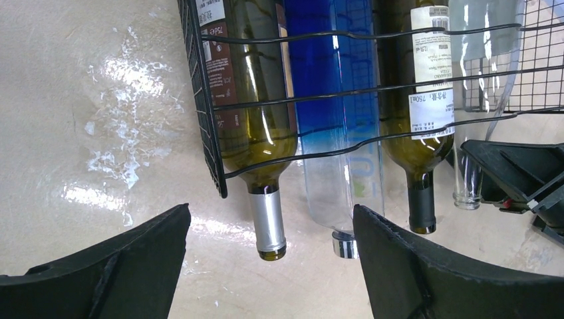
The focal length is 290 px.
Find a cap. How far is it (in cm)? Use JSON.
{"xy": [345, 249], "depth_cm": 29.6}
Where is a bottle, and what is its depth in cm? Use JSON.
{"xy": [414, 56], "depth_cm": 27.4}
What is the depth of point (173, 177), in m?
0.284
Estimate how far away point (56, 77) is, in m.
0.237
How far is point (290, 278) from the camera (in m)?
0.354
